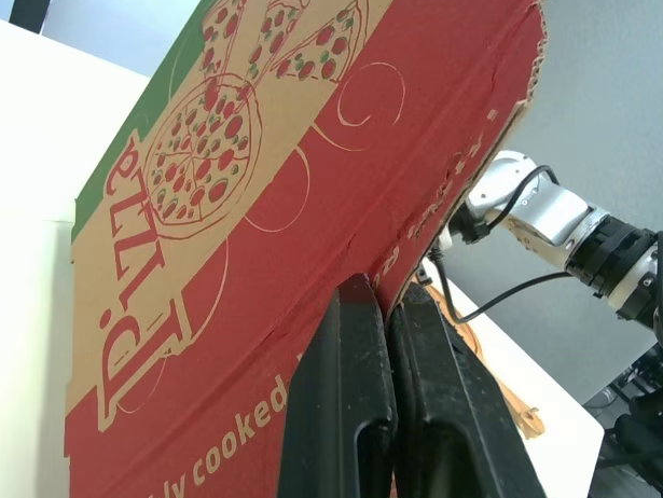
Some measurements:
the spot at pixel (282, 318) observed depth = 5 inches.
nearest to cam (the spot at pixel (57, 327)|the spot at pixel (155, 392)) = The spot at pixel (155, 392).
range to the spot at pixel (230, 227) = 6 inches.
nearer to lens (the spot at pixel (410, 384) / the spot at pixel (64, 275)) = The spot at pixel (410, 384).
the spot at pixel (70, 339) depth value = 9 inches.
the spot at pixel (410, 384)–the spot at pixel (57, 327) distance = 10 inches.
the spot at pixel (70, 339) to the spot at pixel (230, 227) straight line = 6 inches.
